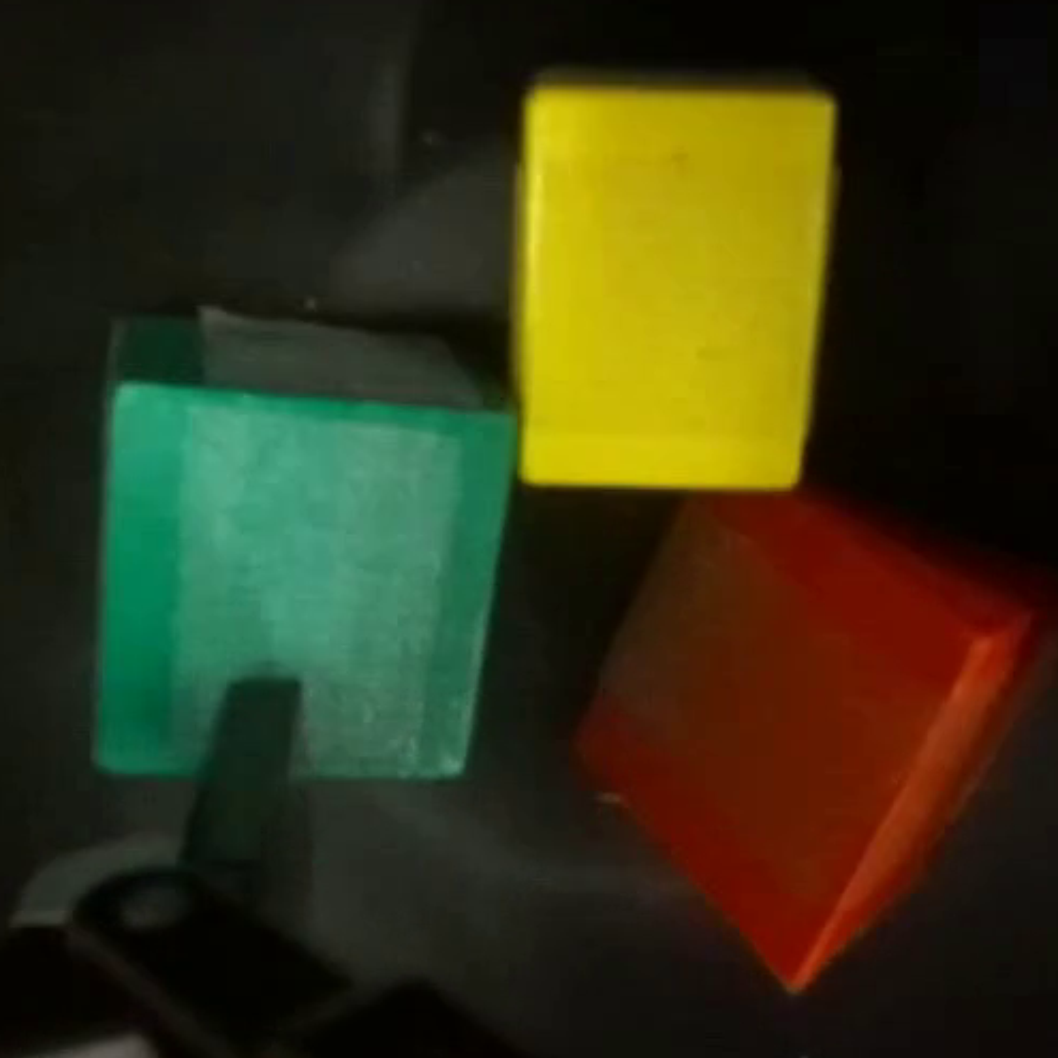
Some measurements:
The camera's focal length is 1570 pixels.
**From where this photo was taken, how far away is the green block seen at (308, 533) (centimeters)? Reply in plain English.**
Roughly 14.7cm.

**width of the yellow block seen at (674, 291) (centimeters)? Reply in plain English.**
Approximately 2.8cm.

**Compute the depth of the red block seen at (800, 727) in camera coordinates. (Unit: centimeters) Reply in plain English.**
Somewhere near 15.9cm.

